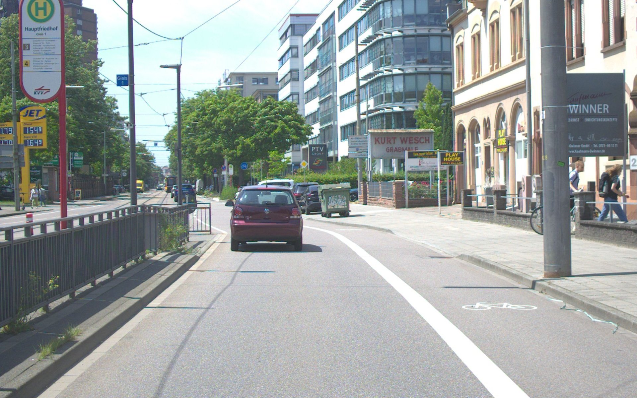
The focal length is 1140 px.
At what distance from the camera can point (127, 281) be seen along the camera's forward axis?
15.8m

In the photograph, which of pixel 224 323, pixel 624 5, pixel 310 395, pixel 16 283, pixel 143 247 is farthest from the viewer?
pixel 624 5

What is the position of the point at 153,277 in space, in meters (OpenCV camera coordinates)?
(-2.36, 1.19, 16.52)

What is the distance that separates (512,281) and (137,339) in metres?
8.15

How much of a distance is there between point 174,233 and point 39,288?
11.4 meters

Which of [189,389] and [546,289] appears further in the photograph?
[546,289]

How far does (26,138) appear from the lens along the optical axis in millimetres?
75249

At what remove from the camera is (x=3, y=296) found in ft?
32.0

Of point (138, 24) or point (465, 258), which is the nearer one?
point (138, 24)

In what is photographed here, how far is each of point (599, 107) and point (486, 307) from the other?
17489 mm

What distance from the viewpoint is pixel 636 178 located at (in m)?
30.3

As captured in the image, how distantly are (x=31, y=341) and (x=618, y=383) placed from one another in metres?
4.96

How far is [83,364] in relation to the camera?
9407mm

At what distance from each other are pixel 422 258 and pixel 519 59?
23.9 metres

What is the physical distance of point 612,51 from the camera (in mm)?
33612

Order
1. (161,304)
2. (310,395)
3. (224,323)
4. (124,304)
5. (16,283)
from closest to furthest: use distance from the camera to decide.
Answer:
(310,395) → (16,283) → (224,323) → (124,304) → (161,304)

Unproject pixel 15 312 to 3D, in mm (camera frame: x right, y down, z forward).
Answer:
(-2693, 1042, 10172)

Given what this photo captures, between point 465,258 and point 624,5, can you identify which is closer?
point 465,258

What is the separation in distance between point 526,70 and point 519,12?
265cm

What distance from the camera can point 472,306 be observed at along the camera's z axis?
14.0 m

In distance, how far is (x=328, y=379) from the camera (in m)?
8.91

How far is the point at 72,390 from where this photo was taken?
8.33 metres

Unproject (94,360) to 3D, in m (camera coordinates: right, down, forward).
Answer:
(-1.91, 1.41, 9.78)
